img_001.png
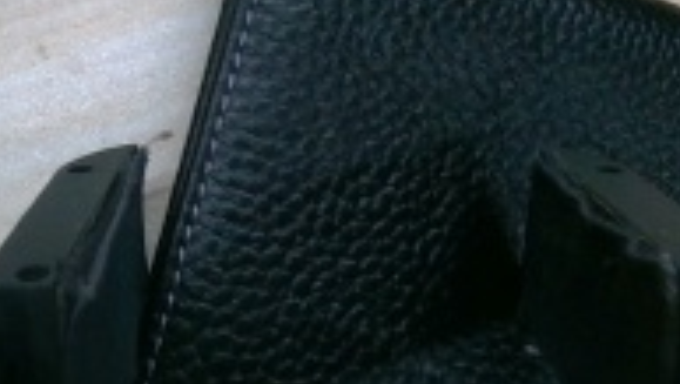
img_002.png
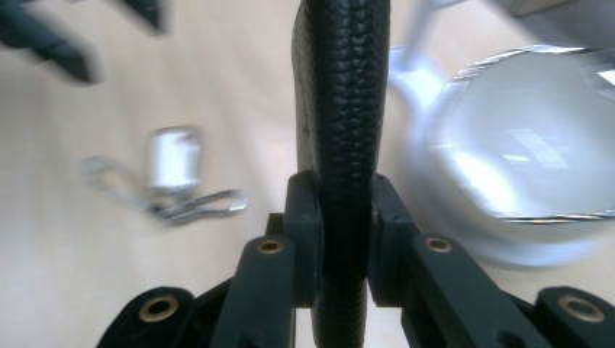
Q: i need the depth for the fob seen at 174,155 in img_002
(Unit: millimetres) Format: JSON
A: {"value_mm": 279}
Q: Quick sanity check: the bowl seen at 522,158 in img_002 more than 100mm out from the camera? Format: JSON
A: {"value": true}
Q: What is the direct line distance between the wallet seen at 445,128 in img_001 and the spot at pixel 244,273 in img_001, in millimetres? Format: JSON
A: {"value_mm": 33}
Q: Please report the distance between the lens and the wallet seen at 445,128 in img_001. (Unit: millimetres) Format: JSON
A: {"value_mm": 104}
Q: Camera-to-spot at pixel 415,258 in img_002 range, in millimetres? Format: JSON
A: {"value_mm": 68}
